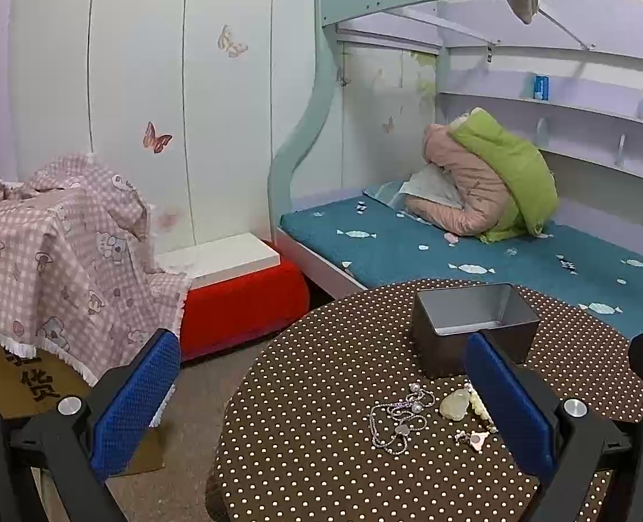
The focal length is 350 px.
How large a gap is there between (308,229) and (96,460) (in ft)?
4.875

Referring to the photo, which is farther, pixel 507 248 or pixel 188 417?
pixel 507 248

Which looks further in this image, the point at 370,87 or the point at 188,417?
the point at 370,87

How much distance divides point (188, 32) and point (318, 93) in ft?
2.238

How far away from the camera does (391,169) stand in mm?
1968

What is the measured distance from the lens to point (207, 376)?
4.270 ft

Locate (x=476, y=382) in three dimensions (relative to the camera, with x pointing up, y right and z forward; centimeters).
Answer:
(-4.0, 4.9, 10.0)

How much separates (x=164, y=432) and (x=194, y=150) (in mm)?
1120

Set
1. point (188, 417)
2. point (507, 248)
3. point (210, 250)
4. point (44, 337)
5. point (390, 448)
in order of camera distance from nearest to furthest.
point (390, 448) < point (44, 337) < point (188, 417) < point (507, 248) < point (210, 250)

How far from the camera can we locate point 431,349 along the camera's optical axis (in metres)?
0.369

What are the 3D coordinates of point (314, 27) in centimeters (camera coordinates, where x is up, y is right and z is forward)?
(110.5, -3.5, 139.3)

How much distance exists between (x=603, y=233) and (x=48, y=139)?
8.307ft

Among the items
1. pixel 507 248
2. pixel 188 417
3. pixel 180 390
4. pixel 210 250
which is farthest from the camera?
pixel 210 250

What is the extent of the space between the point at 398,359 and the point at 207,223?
1.285 meters

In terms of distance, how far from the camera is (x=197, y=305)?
1228 millimetres

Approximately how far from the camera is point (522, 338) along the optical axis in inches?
14.42

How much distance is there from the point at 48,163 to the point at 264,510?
4.621ft

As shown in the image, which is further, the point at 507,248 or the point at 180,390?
the point at 507,248

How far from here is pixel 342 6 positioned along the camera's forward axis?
3.973ft

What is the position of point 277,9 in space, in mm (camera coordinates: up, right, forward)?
(1123, -200, 1271)

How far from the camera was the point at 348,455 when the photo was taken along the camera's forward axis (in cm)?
29.8

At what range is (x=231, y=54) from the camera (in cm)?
126.5

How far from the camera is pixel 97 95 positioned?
1041 millimetres
